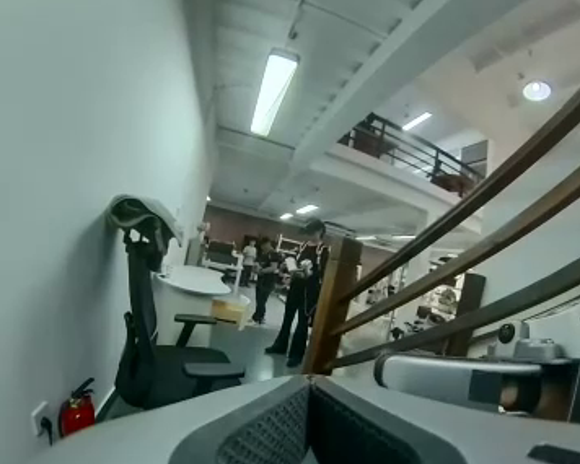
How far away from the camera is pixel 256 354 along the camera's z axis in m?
2.679

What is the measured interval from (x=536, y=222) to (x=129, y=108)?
5.136 feet

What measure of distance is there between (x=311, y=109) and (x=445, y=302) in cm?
434.1

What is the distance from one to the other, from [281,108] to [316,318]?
2244 millimetres

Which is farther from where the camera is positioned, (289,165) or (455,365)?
(289,165)

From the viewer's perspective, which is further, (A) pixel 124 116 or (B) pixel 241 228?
(B) pixel 241 228

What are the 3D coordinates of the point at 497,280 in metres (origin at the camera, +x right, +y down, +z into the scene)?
(1.893, 0.410, 1.781)

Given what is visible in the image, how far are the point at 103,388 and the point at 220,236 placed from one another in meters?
5.126

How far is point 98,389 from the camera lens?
985 mm

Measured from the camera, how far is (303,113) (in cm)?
263.6

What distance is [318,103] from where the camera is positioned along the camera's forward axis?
7.869ft

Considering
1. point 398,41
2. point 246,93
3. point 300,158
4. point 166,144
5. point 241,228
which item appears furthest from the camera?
point 241,228

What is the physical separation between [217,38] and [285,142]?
1.854 m

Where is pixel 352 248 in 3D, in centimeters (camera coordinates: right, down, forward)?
(40.4, 10.2, 154.9)

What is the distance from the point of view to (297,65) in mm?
1444

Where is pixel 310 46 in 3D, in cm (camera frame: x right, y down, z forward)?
(13.3, -142.3, 166.5)

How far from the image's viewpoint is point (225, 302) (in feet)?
6.200

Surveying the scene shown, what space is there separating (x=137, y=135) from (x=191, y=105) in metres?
0.931

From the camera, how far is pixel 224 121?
3197 mm

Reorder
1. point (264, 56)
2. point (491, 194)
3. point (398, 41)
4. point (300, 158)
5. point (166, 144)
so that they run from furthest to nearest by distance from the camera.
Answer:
point (300, 158), point (264, 56), point (166, 144), point (398, 41), point (491, 194)

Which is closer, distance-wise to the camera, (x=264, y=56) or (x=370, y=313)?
(x=370, y=313)

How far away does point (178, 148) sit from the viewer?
1.889 m

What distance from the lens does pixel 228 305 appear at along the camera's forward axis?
6.117ft
